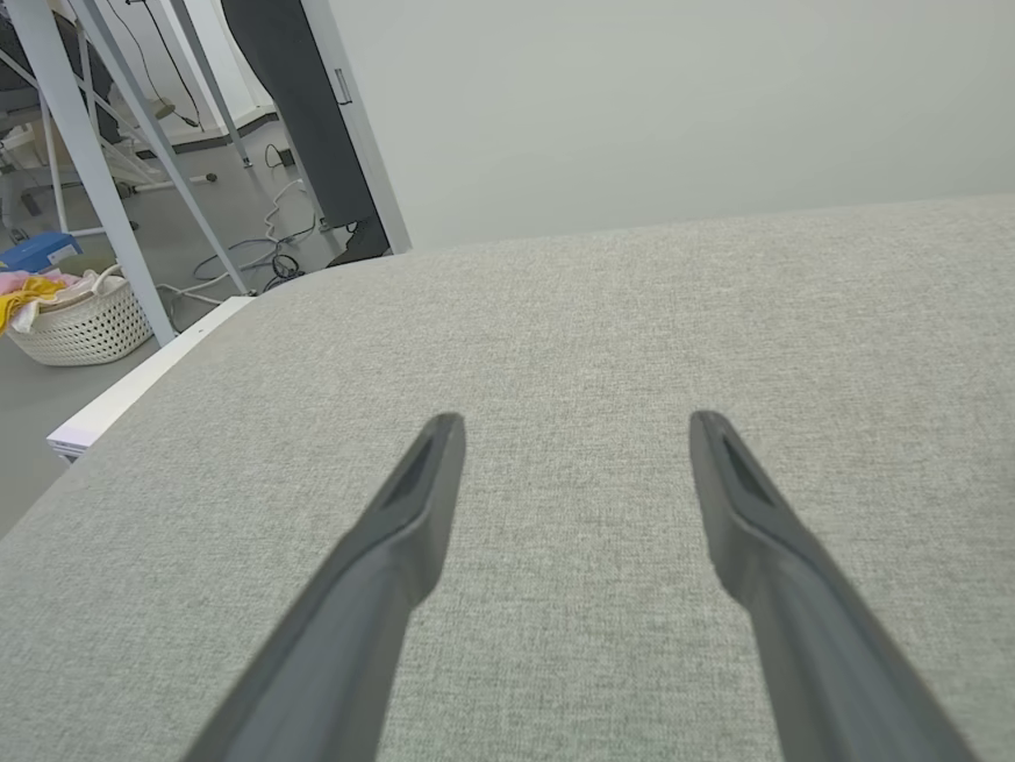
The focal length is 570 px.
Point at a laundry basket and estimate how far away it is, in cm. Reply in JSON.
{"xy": [91, 328], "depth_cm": 117.0}
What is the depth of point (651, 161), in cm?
60.8
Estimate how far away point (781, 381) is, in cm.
23.7
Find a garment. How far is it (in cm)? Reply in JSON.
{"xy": [323, 151], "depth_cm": 113.4}
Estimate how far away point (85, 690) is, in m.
0.19
